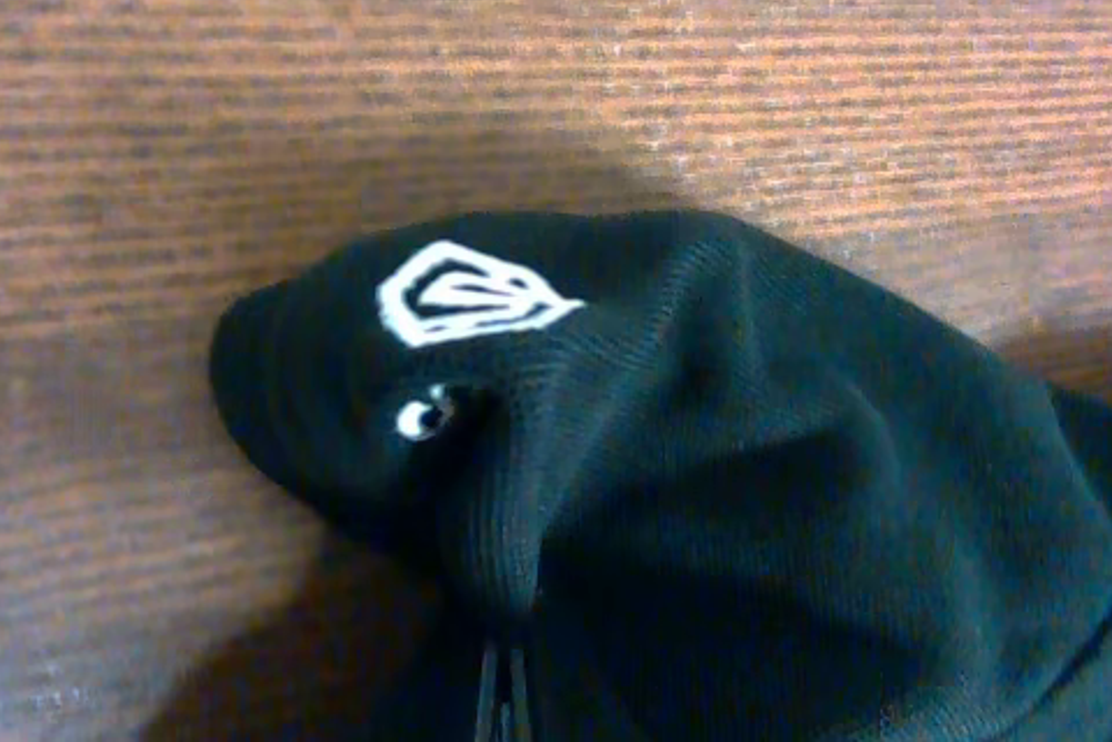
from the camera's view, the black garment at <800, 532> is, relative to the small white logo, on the right.
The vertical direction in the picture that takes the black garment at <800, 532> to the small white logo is up.
